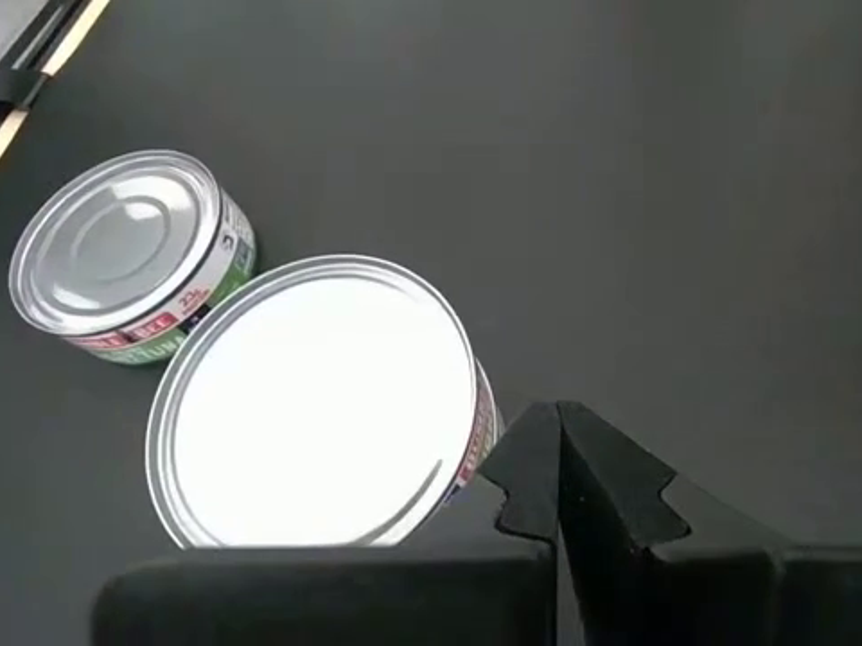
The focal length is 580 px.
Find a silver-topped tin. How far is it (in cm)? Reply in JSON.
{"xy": [133, 253], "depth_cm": 21.9}
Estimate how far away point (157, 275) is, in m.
0.212
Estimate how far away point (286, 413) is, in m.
0.145
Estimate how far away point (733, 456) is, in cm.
18.5
